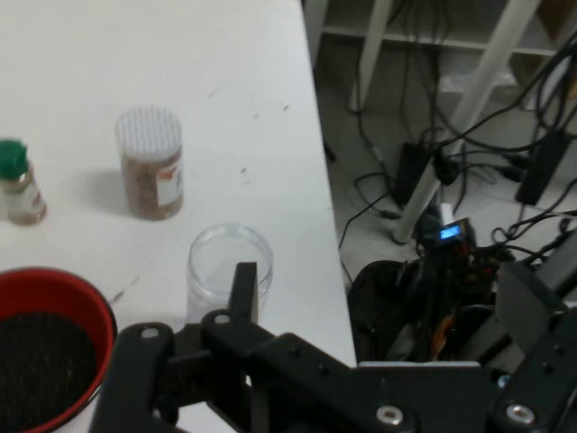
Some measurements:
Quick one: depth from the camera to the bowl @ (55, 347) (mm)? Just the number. 490
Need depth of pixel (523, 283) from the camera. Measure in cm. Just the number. 16.5
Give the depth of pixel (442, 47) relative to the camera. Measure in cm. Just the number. 176.0
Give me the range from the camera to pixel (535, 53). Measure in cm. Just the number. 161.2
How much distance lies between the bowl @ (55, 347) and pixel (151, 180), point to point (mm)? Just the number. 182
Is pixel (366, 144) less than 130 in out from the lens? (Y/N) Y.
